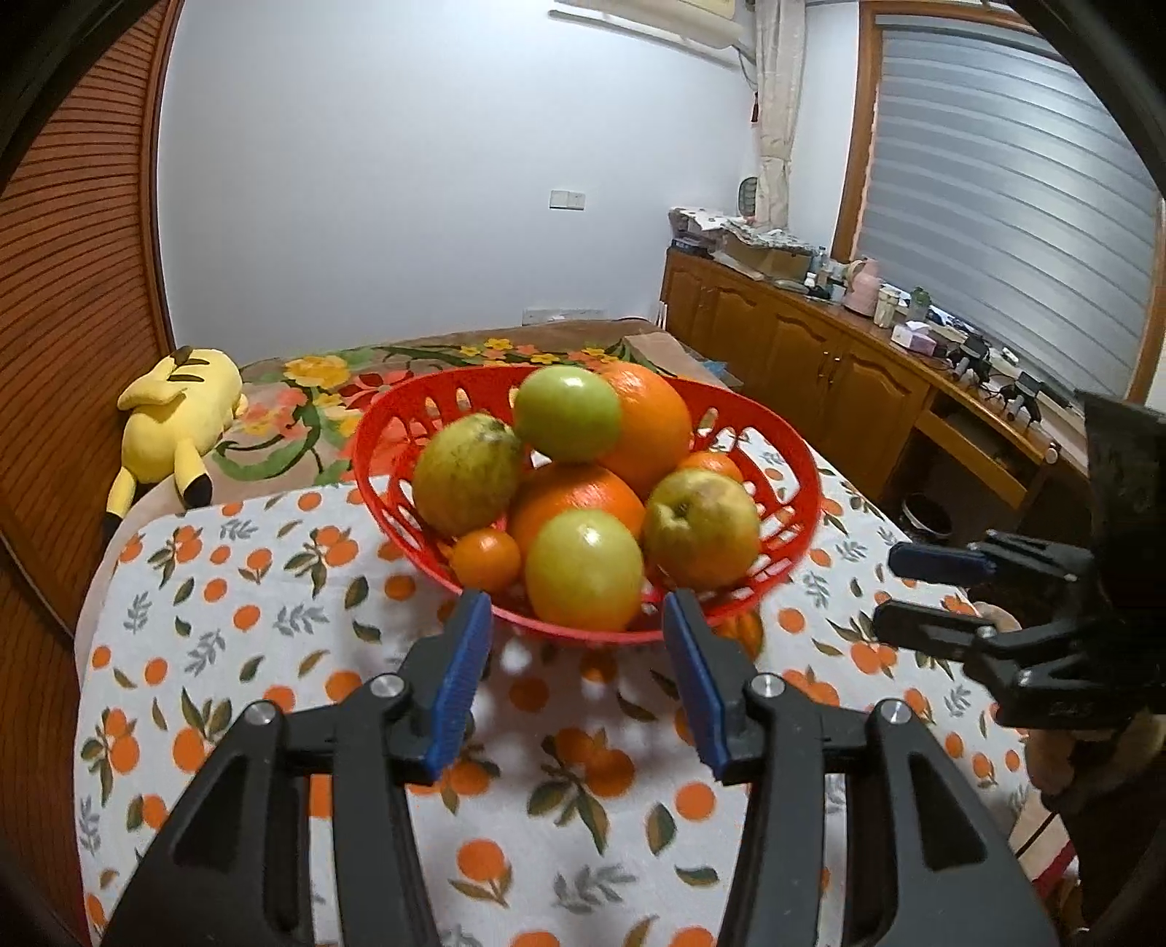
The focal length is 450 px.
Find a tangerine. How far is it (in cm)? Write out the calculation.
Pixel: (485, 559)
Opposite edges: (469, 532), (503, 590)
Size in the image = √((503 - 469)² + (590 - 532)²) = 67 px
Actual size ≈ 3.2 cm
Distance from the camera = focal length · actual size / size in the image = 450 · 3.2 / 67 = 21.5 cm
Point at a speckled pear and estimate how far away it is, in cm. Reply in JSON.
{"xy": [467, 474], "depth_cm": 21.0}
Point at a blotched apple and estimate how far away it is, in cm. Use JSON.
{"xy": [702, 529], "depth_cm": 19.0}
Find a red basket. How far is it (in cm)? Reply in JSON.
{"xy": [791, 467], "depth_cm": 24.6}
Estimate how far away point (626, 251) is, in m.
2.054
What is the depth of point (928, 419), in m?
1.055
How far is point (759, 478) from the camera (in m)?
0.266
